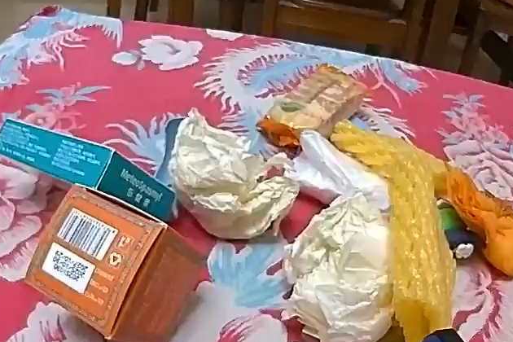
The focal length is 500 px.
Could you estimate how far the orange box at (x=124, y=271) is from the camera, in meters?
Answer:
It's 0.166 m away.
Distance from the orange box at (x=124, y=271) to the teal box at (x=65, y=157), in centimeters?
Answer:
7.2 cm
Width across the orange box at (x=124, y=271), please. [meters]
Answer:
roughly 0.042 m
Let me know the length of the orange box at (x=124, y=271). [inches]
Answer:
2.5 in or so.
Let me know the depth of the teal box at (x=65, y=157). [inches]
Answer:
Close to 8.4 in.
